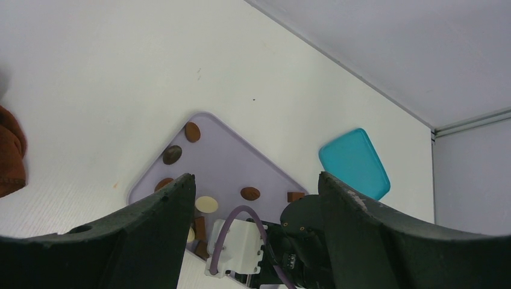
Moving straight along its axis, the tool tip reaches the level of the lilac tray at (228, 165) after 0.201 meters.
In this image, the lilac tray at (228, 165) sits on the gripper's left.
